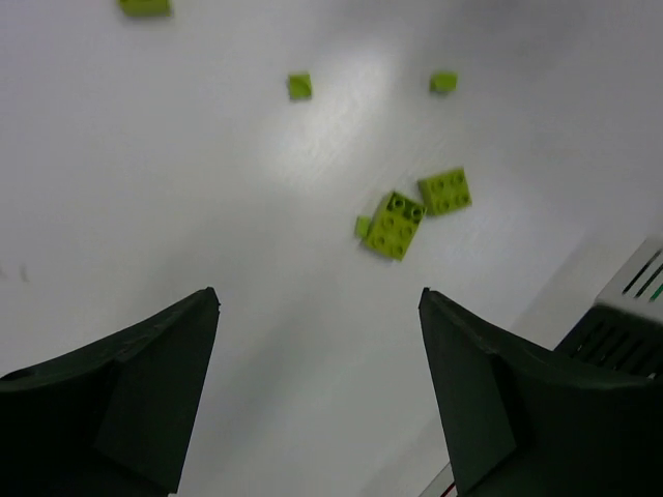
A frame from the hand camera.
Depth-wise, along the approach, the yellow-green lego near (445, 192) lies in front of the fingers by 0.152 m.
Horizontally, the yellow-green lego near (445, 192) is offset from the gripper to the right.
